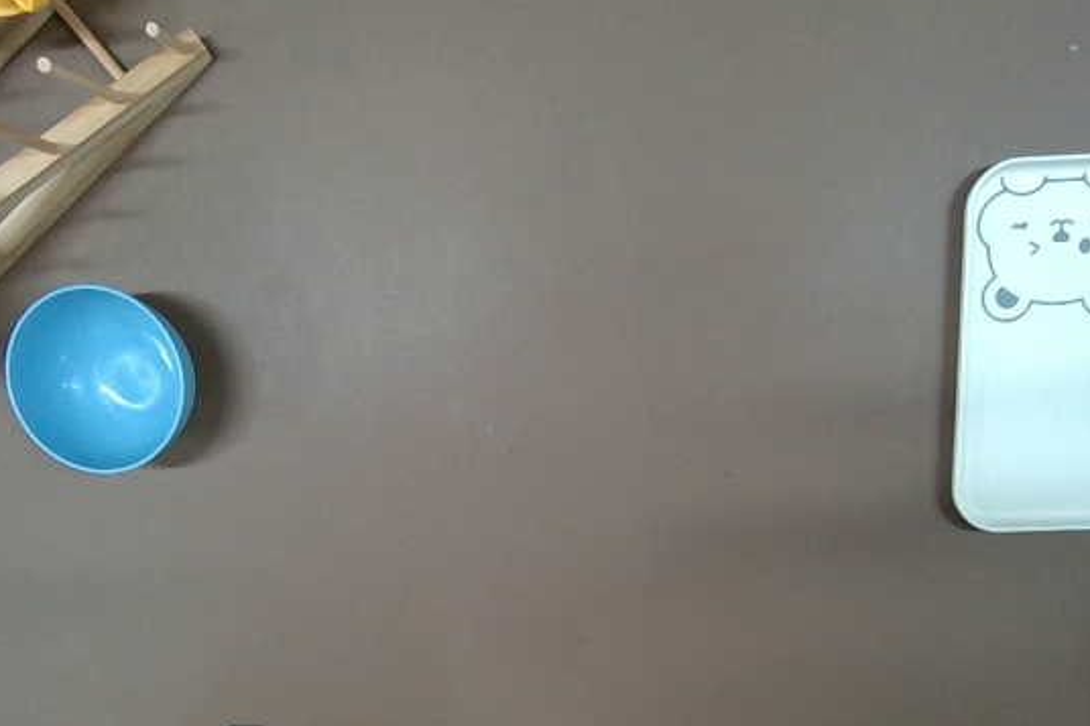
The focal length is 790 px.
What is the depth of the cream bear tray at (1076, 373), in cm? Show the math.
Real span ≈ 26.7 cm
Edges: (1074, 157), (1074, 527)
Span in pixels = 527 - 157 = 370 px
Distance = focal length · real span / span in pixels = 790 · 26.7 / 370 = 57.0 cm
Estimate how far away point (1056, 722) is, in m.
0.618
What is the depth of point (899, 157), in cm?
55.5
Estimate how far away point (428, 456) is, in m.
0.612
